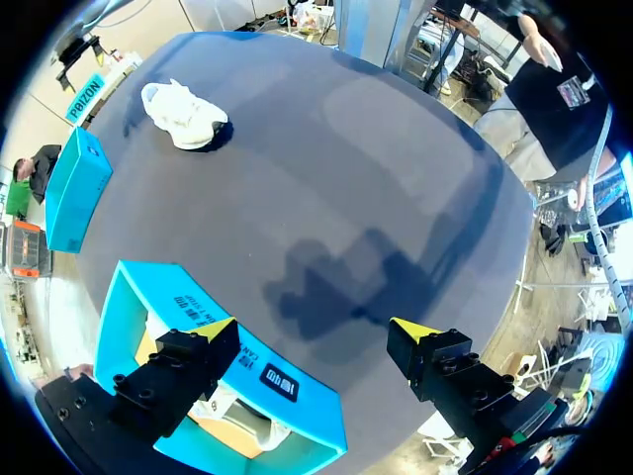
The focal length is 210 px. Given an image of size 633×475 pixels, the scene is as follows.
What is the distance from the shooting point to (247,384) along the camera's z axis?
0.187 metres

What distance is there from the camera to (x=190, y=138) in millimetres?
305

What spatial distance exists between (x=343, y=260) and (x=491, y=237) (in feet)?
1.056

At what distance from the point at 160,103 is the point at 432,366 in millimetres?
521

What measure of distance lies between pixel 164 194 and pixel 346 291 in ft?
1.308

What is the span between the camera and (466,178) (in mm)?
334

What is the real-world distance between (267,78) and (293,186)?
30.8 cm

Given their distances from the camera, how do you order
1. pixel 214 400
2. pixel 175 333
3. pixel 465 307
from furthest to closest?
pixel 465 307 → pixel 214 400 → pixel 175 333

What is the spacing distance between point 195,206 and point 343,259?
11.03 inches

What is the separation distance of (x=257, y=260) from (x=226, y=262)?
5.6 cm

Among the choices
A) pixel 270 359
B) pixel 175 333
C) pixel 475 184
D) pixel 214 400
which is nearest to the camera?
pixel 175 333

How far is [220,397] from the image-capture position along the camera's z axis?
0.191m

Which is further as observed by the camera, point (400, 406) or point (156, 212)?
point (156, 212)

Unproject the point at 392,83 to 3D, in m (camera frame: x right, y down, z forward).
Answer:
(0.185, -0.379, 0.367)

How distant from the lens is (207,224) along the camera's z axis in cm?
33.1

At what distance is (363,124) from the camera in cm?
35.1

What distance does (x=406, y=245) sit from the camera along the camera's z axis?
0.320 metres

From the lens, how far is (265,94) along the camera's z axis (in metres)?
0.367

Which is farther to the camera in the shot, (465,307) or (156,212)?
(156,212)

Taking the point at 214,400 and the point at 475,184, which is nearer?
the point at 214,400

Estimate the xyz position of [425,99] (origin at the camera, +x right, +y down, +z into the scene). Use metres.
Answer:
(0.266, -0.342, 0.361)

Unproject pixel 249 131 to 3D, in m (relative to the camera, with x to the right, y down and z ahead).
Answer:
(-0.127, -0.217, 0.354)

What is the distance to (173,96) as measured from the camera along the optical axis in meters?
0.262
